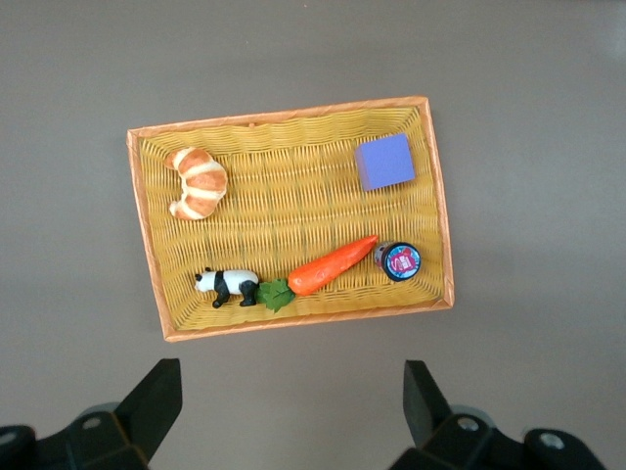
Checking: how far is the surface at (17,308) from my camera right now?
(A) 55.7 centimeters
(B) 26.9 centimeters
(A)
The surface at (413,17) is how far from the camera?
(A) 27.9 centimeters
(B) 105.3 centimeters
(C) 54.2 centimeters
(C)
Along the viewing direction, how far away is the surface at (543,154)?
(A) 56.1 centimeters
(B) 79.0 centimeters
(A)
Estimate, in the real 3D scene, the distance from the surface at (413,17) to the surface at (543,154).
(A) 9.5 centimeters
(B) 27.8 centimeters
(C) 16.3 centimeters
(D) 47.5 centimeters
(B)
